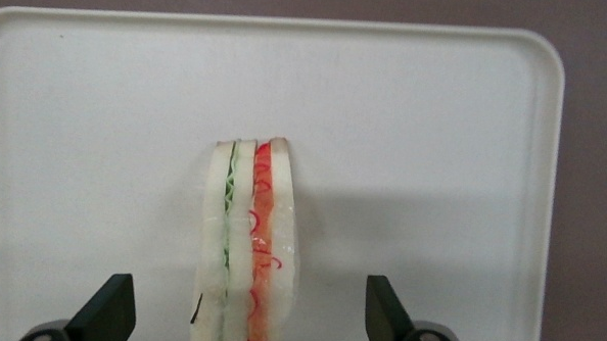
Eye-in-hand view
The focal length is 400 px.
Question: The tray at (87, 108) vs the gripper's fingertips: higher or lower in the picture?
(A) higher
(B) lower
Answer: A

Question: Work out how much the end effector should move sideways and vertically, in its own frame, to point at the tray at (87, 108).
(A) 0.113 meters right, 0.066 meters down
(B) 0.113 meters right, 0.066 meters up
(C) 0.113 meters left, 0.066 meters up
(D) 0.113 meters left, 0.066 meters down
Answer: C

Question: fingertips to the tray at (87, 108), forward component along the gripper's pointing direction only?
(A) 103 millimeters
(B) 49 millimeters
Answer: A

